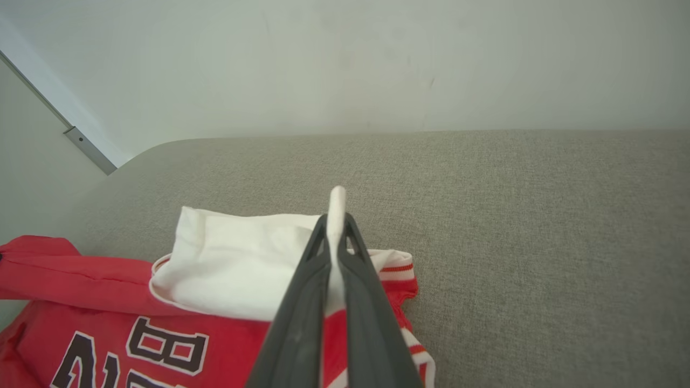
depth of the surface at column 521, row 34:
32.3 cm
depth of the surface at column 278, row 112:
56.5 cm
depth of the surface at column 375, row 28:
38.4 cm
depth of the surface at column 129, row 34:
55.0 cm
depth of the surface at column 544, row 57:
33.2 cm
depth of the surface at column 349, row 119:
51.5 cm
